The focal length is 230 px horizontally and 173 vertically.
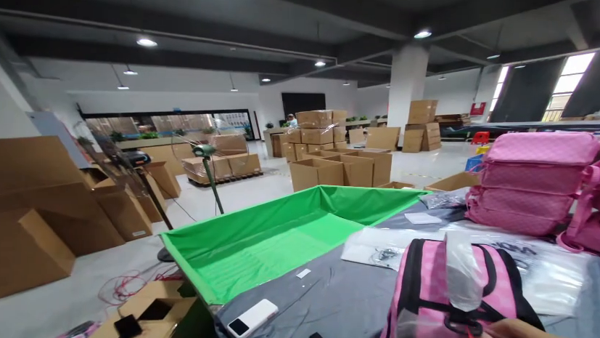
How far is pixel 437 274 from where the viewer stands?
0.285m

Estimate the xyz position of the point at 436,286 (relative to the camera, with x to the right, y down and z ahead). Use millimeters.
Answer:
(185, 210, 267)

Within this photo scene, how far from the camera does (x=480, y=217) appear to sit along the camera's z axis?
1143 millimetres

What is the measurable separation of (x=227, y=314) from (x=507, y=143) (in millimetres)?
1391

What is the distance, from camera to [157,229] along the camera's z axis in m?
2.867

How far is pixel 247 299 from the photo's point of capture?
0.686m

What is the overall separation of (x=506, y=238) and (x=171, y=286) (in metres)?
1.831

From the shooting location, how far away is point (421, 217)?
1255 mm

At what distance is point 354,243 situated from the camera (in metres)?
0.997

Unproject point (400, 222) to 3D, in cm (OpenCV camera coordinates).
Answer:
(57.0, 39.9, 122.2)

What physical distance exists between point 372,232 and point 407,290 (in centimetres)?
86.8

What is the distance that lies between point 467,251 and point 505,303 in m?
0.083

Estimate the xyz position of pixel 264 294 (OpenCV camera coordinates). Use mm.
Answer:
(-124, 571, 701)

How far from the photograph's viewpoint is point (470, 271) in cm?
24.1

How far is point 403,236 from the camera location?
1057mm

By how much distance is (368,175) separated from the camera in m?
3.206
